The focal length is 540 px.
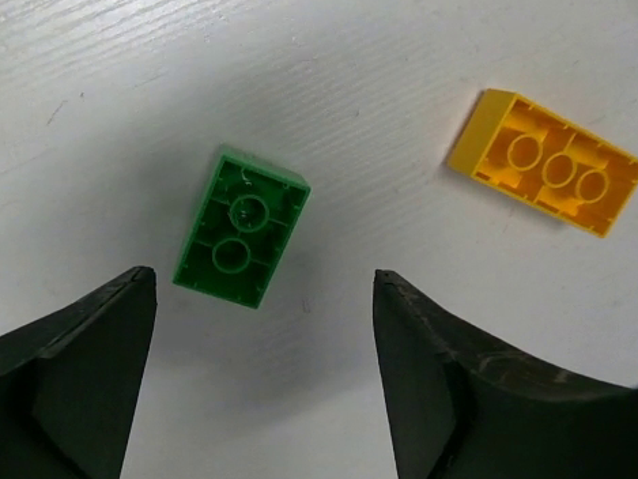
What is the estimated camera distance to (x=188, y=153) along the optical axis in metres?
0.18

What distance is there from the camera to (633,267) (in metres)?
0.24

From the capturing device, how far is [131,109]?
0.575 ft

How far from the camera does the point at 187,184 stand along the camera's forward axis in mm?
188

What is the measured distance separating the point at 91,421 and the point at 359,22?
14.8cm

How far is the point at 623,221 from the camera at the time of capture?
0.23 m

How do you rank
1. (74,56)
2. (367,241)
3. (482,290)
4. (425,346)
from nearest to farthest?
(425,346) < (74,56) < (367,241) < (482,290)

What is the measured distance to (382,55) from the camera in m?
0.19

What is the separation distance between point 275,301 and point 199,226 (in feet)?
0.17

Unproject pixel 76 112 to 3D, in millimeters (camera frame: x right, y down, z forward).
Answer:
(-81, -43, 171)

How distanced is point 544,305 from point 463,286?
42 millimetres

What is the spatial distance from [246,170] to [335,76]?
0.156 feet

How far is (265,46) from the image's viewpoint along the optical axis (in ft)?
0.58

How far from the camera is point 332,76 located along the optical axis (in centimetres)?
18.6

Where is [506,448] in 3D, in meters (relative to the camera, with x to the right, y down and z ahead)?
(0.021, 0.024, 0.063)

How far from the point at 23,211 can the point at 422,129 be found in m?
0.15

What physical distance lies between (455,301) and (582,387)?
0.16m

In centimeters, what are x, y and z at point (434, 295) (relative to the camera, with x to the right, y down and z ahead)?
(4.8, 2.3, 22.8)

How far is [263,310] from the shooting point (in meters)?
0.21

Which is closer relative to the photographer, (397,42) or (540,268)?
(397,42)

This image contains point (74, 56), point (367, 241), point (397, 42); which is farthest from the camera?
point (367, 241)

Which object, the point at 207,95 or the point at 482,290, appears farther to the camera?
the point at 482,290

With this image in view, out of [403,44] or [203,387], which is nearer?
[403,44]
